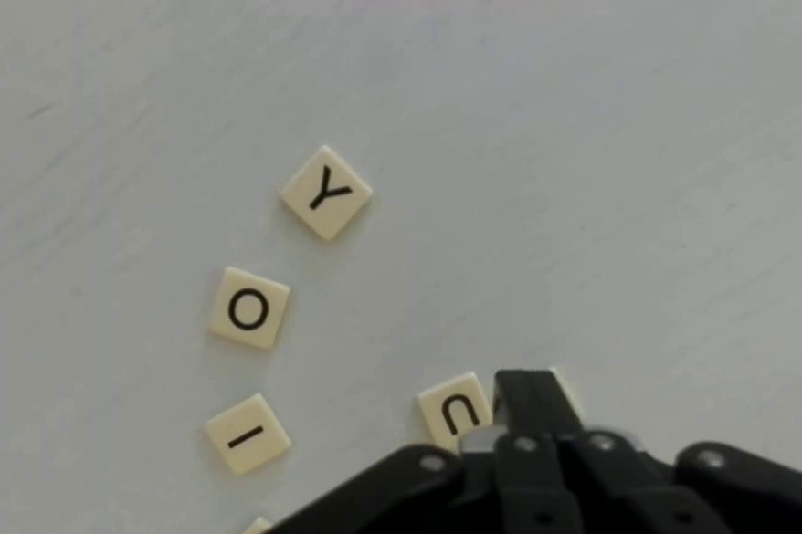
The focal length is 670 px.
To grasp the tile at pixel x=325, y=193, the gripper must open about 2 centimetres.
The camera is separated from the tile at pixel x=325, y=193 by 18 centimetres.
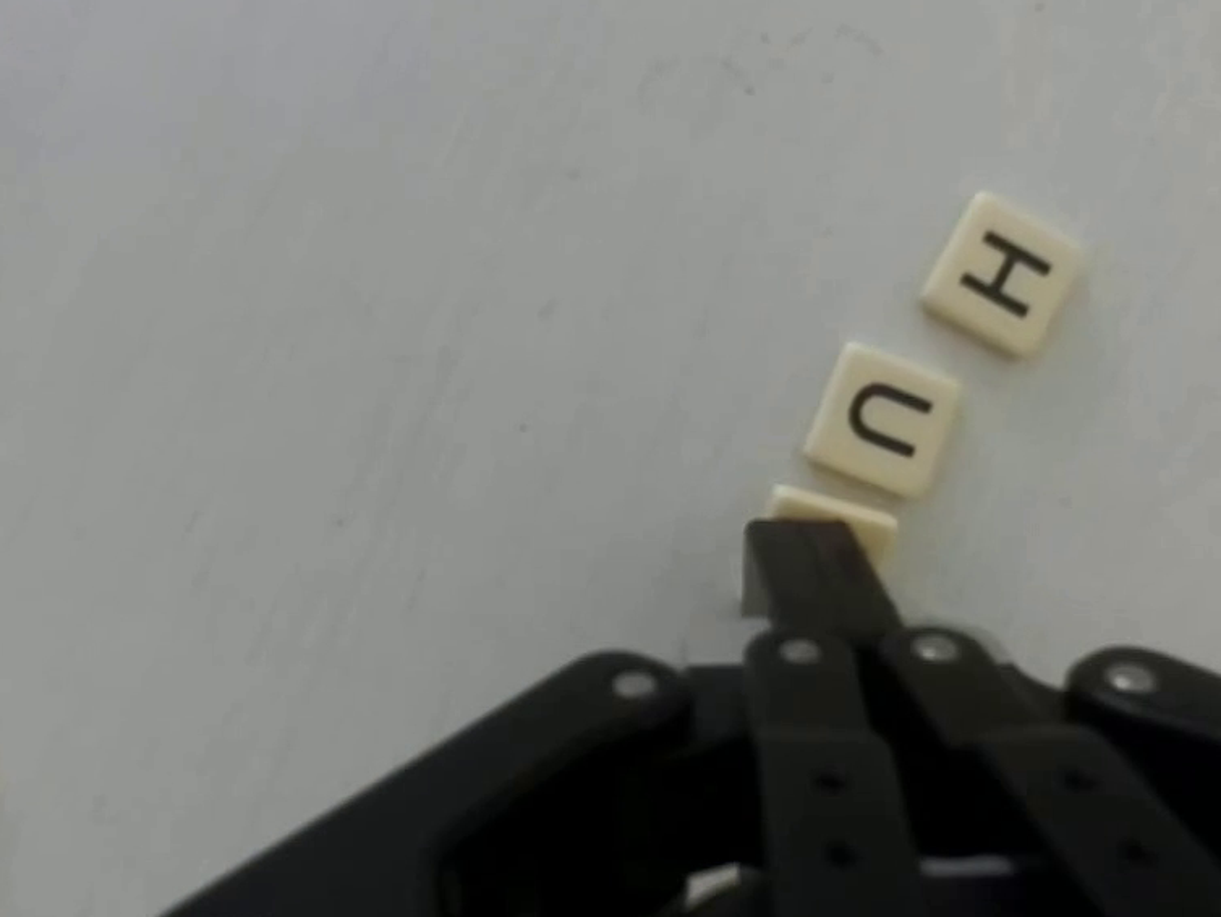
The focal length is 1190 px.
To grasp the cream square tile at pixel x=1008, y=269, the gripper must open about 2 centimetres.
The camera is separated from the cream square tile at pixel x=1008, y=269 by 18 centimetres.
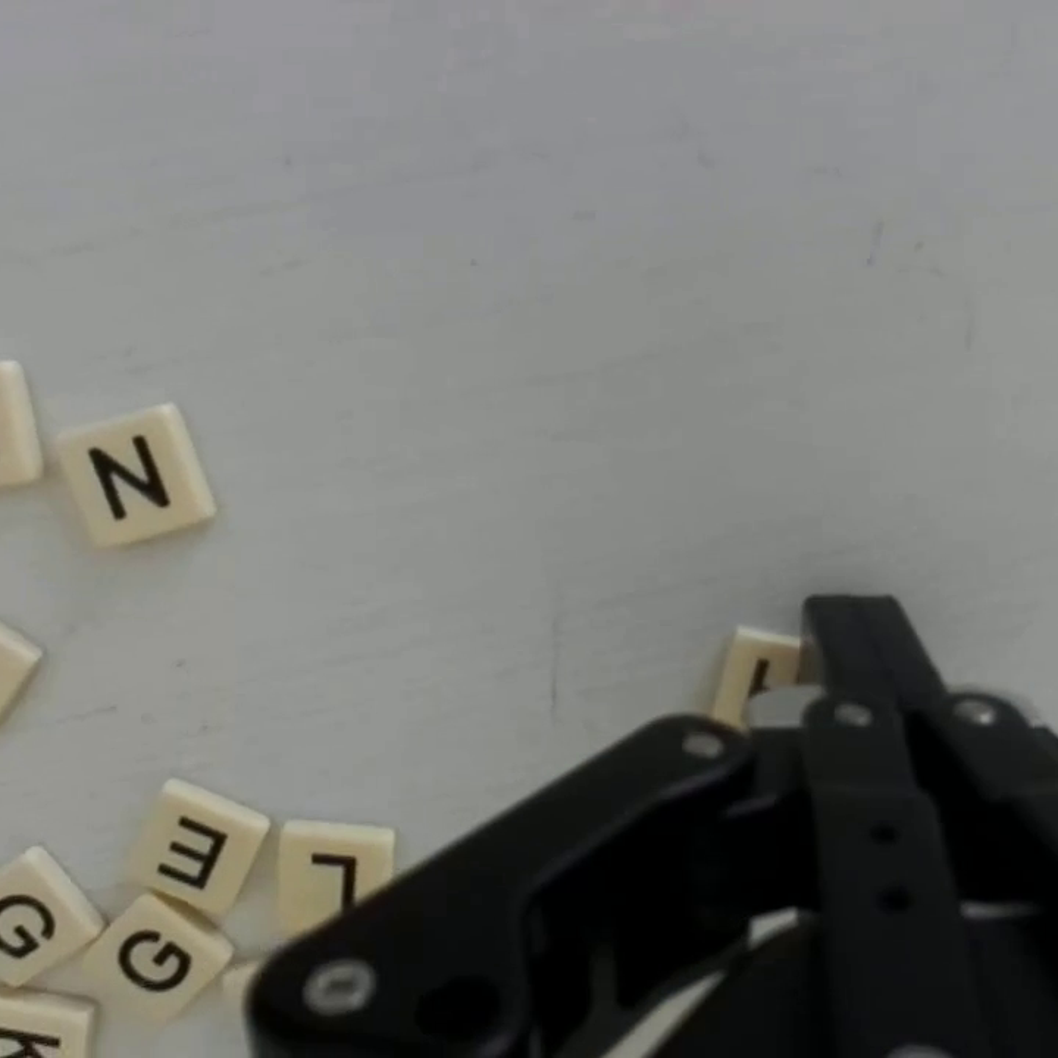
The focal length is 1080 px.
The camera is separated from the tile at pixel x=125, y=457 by 17 centimetres.
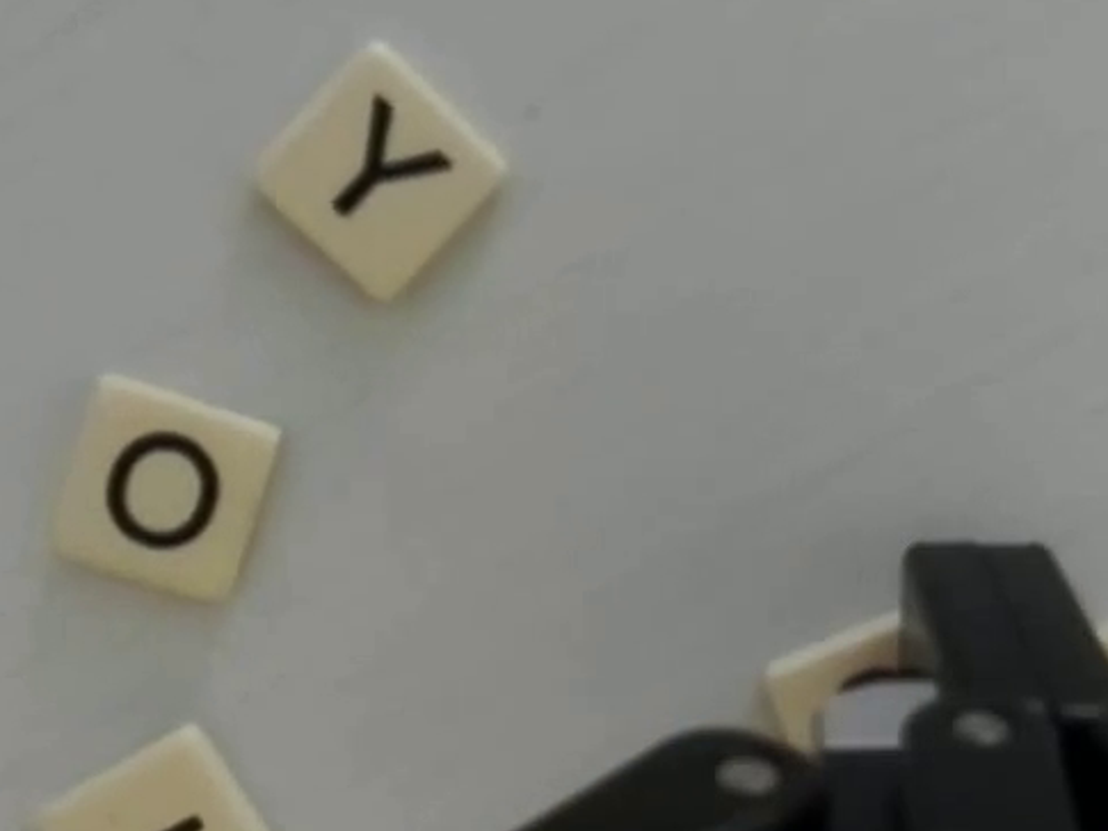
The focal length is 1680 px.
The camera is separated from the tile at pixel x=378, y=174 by 16 centimetres.
